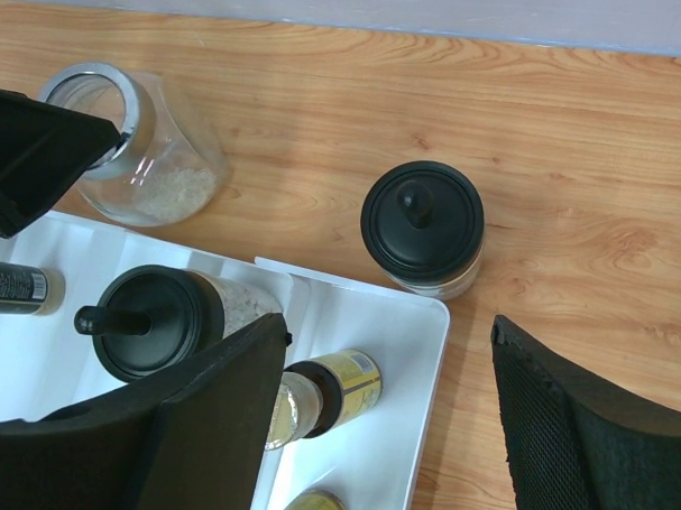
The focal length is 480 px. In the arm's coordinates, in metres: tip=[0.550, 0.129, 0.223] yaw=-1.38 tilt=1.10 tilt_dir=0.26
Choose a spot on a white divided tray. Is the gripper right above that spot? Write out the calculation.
White divided tray: at (16, 365)
Going straight down, the gripper lands at: (430, 352)
Offset right in the picture ≈ -0.324 m
Offset up in the picture ≈ -0.013 m
Picture right, in the arm's axes = (cos(yaw), sin(yaw)) = (cos(-1.38), sin(-1.38)) = (0.190, -0.982)
Picture up, in the arm's axes = (-sin(yaw), cos(yaw)) = (0.982, 0.190)
Move = offset right × picture right + offset up × picture up = -0.324 × (0.190, -0.982) + (-0.013) × (0.982, 0.190) = (-0.074, 0.316) m
Goal = tip + move = (0.550, 0.129) + (-0.074, 0.316) = (0.476, 0.445) m
Length of the move = √((-0.074)² + 0.316²) = 0.325 m
Lined up (within 0.02 m)? 0.325 ≥ 0.02, so no
